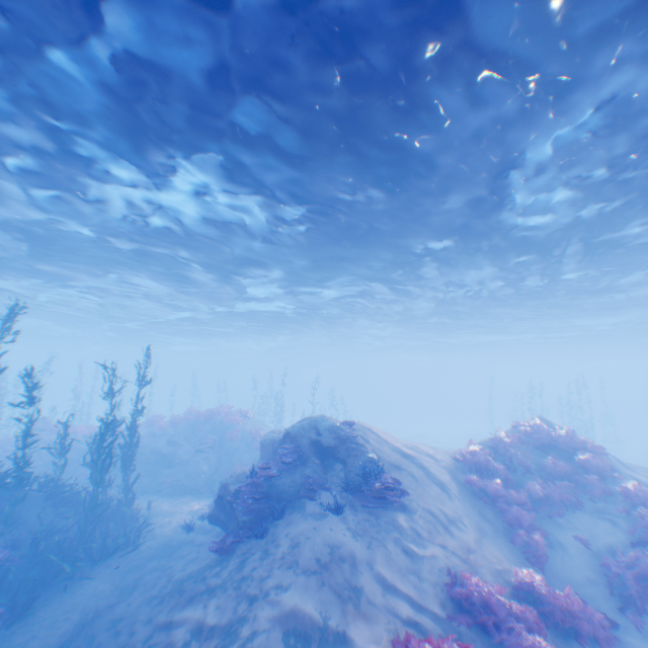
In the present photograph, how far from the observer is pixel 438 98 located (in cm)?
788

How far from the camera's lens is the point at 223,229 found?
14.5 meters

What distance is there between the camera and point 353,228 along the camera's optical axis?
1417 cm

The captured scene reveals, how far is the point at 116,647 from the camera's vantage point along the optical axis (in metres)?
7.32

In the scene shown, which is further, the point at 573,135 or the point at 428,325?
the point at 428,325

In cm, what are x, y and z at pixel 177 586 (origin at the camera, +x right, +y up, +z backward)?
(-390, -700, -863)

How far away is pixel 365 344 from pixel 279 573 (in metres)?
41.2

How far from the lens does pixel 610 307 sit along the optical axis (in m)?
25.8

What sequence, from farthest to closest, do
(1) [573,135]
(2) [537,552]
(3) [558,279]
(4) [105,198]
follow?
(3) [558,279], (4) [105,198], (2) [537,552], (1) [573,135]

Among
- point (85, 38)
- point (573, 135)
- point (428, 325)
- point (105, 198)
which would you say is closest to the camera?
point (85, 38)

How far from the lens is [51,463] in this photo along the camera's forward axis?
1992cm

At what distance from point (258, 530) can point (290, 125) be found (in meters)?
11.2

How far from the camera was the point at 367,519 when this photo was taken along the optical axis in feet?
30.4

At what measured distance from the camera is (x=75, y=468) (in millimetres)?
20219

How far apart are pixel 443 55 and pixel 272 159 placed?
17.2 ft

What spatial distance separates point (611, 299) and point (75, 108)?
31597 millimetres

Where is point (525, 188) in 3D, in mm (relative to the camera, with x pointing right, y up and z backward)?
(7014, 4693, -11250)

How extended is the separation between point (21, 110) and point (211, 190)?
5.06m

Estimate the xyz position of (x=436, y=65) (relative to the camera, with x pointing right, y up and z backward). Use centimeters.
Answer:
(247, 566, -709)

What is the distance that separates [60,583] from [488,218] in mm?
19302

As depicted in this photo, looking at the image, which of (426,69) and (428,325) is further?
(428,325)

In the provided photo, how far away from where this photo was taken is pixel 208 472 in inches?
749
